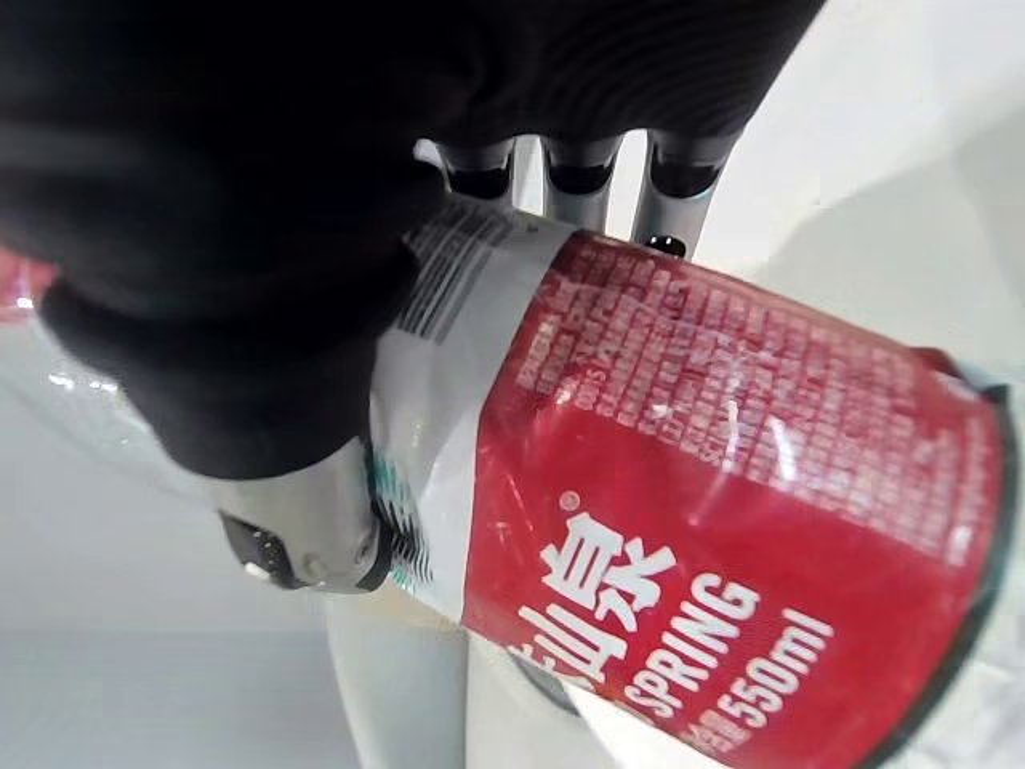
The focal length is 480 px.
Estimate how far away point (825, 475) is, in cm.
6.7
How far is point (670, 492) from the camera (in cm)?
6.9
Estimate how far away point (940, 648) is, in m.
0.063
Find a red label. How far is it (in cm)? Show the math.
Position in the image: (739, 492)
Edges: (480, 427), (966, 610)
Size in the image = sqrt((966 - 480)^2 + (610 - 427)^2) = 519 px
Real size ≈ 7.0 cm
Distance from the camera = focal length * real size / size in the image = 480 * 7.0 / 519 = 6.5 cm
